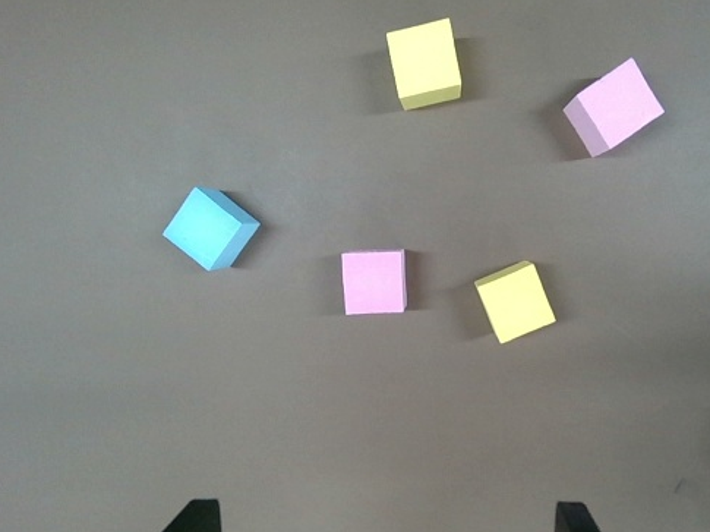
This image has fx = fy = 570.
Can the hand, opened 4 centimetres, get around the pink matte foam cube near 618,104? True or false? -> False.
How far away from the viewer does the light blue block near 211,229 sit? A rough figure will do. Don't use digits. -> Fifty-seven centimetres.
